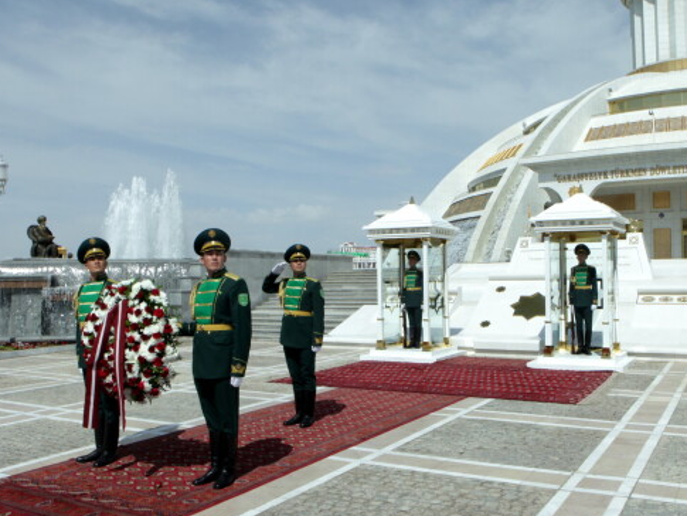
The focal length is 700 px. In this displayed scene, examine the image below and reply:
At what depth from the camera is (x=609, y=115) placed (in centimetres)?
2882

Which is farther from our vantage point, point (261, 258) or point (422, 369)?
point (261, 258)

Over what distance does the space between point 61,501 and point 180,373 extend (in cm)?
676

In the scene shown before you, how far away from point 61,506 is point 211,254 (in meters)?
2.02

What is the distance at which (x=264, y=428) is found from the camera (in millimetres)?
7117

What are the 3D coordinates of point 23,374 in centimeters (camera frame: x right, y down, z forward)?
(-542, 198, 1186)

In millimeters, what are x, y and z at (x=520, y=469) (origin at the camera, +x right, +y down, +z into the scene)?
(1393, 1664, 5534)

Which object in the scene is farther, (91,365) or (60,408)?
(60,408)

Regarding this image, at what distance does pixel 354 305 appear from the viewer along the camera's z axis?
781 inches

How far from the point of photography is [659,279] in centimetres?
1616

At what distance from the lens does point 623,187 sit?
25.8 meters

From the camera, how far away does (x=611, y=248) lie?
1268 centimetres

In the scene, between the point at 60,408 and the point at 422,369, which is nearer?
the point at 60,408

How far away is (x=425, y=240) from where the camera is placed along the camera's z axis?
1298 cm

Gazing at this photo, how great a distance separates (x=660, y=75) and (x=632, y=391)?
84.0 ft

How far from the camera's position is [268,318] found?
19.6 m

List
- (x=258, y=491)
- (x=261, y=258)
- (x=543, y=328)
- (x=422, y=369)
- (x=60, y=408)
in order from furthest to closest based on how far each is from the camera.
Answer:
(x=261, y=258) > (x=543, y=328) > (x=422, y=369) > (x=60, y=408) > (x=258, y=491)

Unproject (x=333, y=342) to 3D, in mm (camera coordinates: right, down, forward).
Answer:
(-229, 1944, 16163)

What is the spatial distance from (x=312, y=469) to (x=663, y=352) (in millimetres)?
9362

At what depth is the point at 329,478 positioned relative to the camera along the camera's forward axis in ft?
17.6

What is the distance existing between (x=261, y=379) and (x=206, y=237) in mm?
5786

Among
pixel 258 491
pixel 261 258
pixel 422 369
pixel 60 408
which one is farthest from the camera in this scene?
pixel 261 258

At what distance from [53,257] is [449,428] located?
69.6 ft
